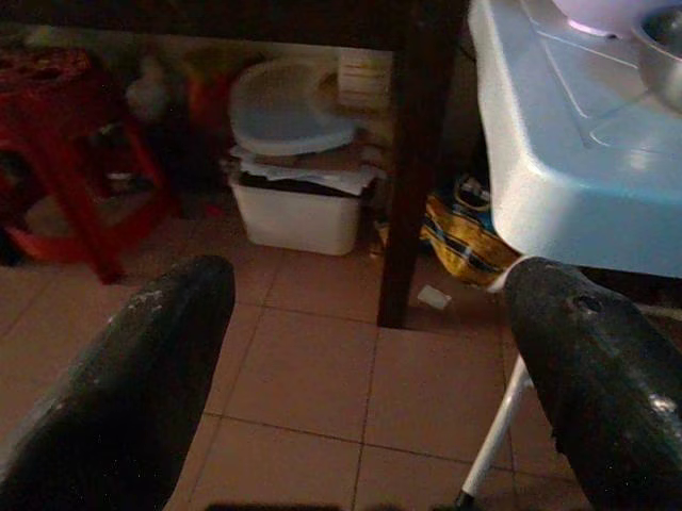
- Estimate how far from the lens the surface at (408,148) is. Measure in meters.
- It's roughly 0.638 meters from the lens.
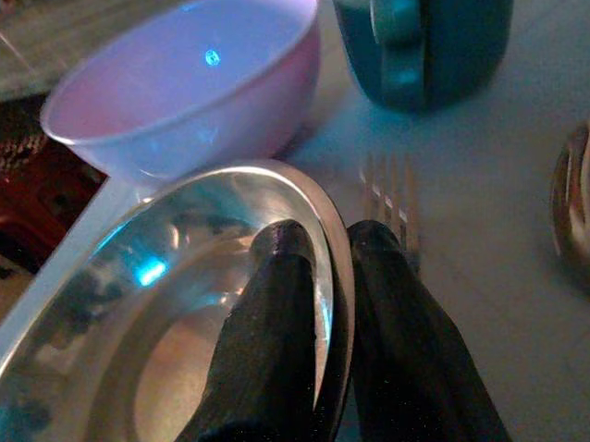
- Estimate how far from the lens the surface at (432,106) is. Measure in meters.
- It's roughly 0.160 meters from the lens.
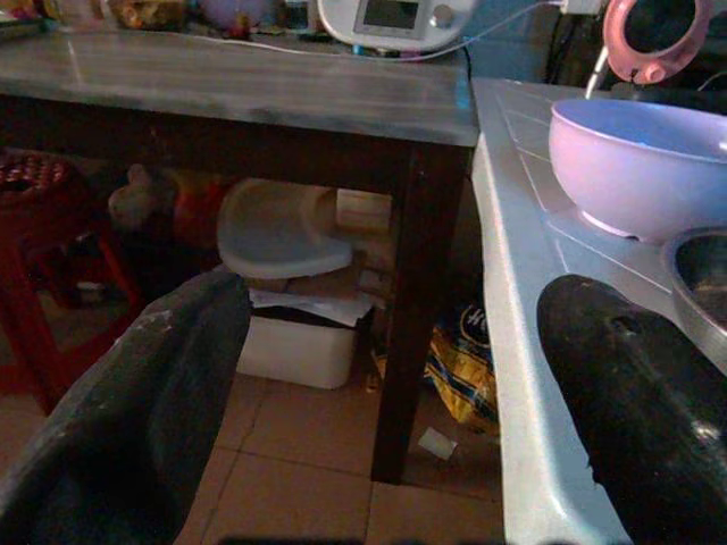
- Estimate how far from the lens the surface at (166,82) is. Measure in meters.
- It's roughly 0.532 meters from the lens.
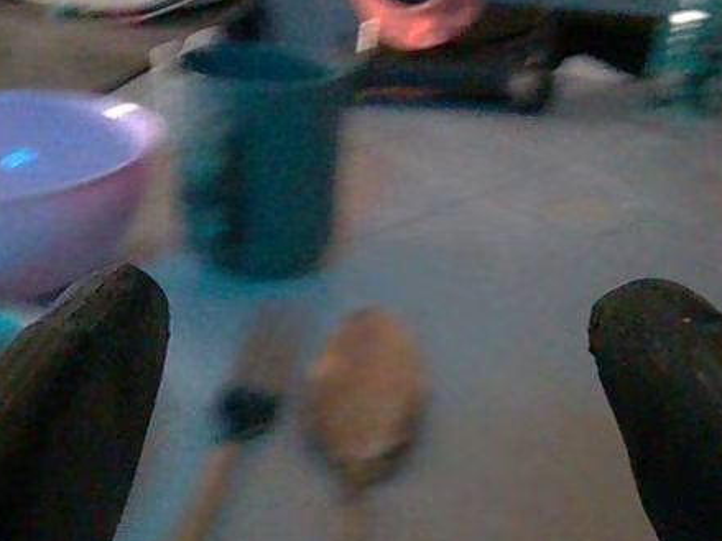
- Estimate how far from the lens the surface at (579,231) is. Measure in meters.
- It's roughly 0.366 meters from the lens.
